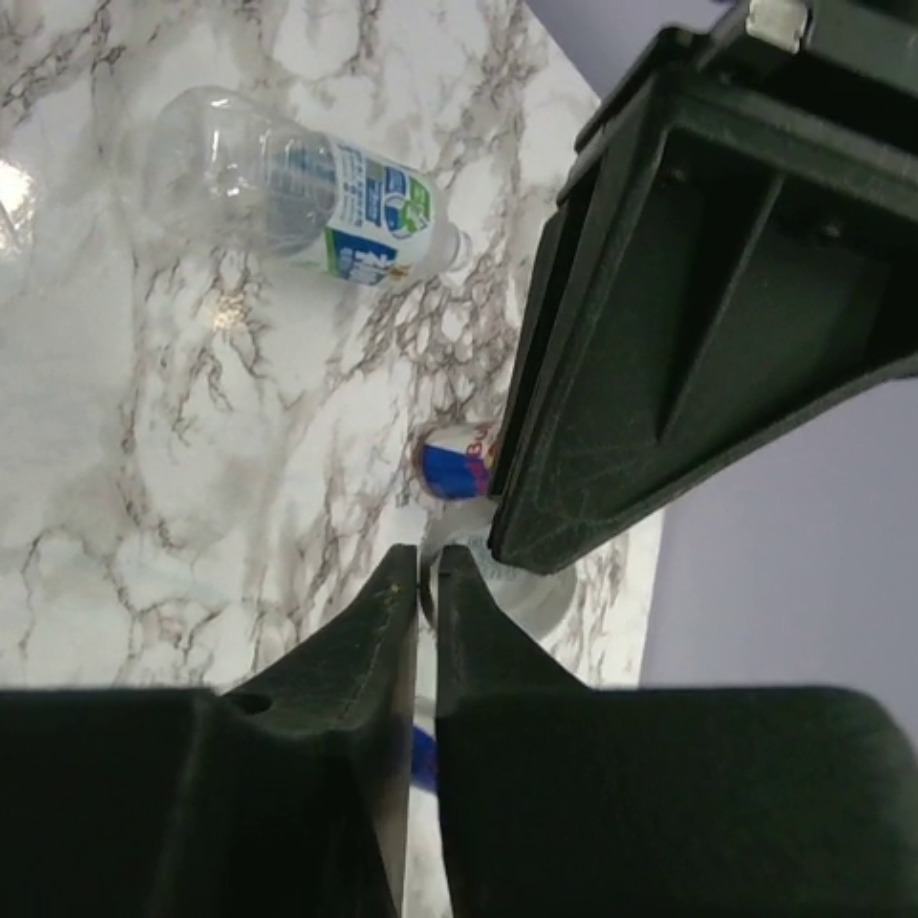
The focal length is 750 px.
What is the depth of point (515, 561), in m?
0.14
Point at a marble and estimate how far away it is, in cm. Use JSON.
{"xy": [125, 440], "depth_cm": 36.1}
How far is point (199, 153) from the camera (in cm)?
36.9
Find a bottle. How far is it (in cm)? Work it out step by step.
Position in the image: (236, 176)
Endpoints: (147, 139), (456, 263)
Span in the image = sqrt((456 - 147)^2 + (263 - 139)^2) = 333 px
True span ≈ 18.6 cm
Distance = focal length * true span / span in the image = 750 * 18.6 / 333 = 41.9 cm
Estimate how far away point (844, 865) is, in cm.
2.9
